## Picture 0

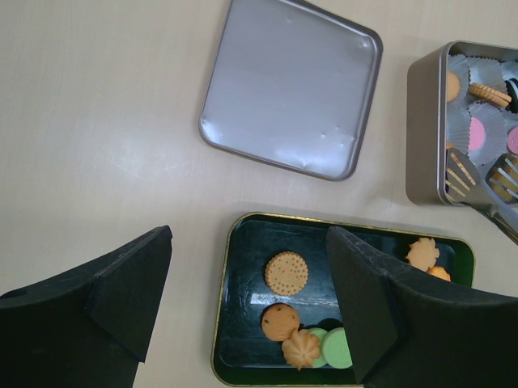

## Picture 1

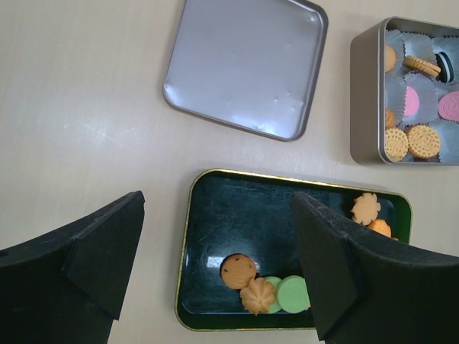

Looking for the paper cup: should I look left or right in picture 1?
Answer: Right.
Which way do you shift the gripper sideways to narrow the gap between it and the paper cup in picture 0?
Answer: Right.
